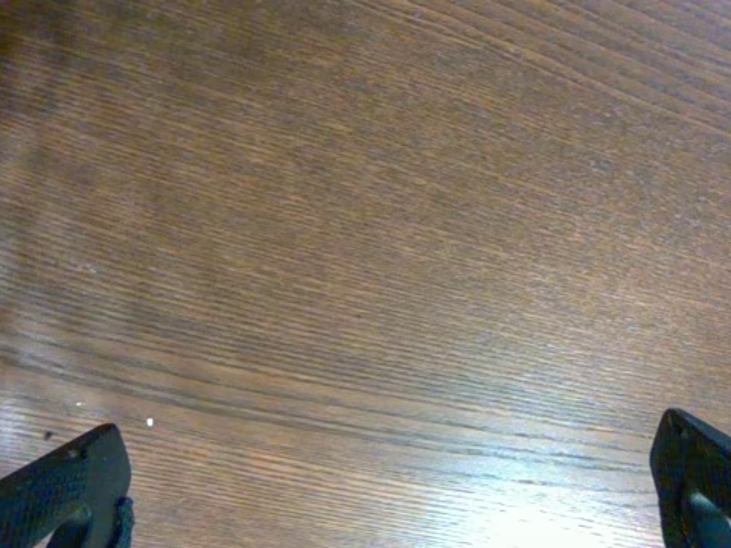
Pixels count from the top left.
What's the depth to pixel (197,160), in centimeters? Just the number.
18.4
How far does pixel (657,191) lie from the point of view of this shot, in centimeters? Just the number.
20.6
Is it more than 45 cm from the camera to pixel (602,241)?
No.
